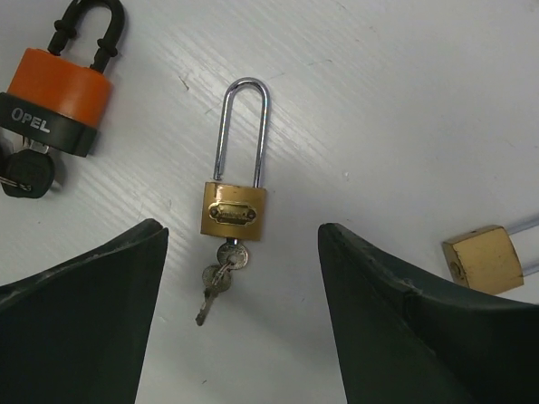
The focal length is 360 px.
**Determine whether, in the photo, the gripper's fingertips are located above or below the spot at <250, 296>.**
above

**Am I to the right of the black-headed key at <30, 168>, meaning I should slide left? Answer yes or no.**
yes

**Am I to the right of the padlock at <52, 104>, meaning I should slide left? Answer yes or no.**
yes

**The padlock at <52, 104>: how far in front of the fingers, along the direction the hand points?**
5 cm

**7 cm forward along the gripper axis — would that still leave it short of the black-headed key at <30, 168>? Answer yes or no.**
no

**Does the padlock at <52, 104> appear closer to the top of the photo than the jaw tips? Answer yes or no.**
yes

